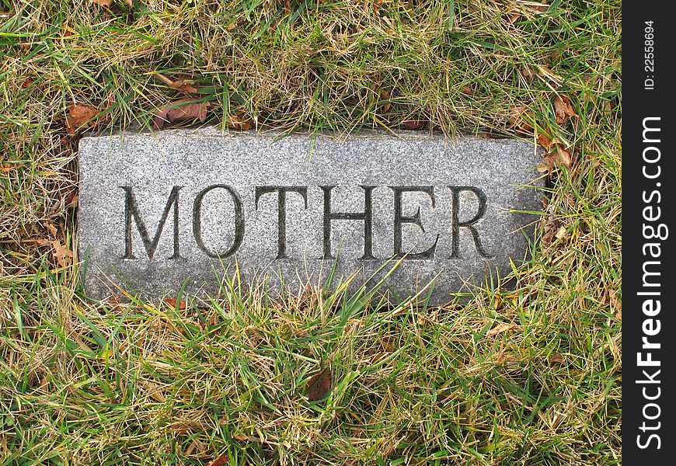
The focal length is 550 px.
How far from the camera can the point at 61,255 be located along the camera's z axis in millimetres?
2305

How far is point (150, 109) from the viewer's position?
2.32m

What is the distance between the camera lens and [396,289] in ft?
7.48

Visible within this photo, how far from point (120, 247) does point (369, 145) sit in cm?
110

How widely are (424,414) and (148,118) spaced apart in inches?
64.8

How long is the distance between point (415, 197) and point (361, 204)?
0.22 m

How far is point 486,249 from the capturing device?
2.29 meters

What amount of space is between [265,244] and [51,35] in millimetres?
1249

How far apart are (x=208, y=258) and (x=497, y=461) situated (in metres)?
1.40

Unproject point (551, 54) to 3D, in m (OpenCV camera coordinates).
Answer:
(0.90, -0.75, 2.35)

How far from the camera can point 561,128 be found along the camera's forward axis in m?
2.31

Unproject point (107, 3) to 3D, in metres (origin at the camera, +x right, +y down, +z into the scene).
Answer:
(-0.96, -0.95, 2.30)

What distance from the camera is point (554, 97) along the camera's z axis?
234 centimetres

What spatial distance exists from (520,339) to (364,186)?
2.89 ft

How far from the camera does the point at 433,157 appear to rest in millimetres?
2281

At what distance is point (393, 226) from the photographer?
7.45ft

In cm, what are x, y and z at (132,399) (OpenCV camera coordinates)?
(-80, 65, 216)

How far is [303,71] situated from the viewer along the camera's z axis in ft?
7.54
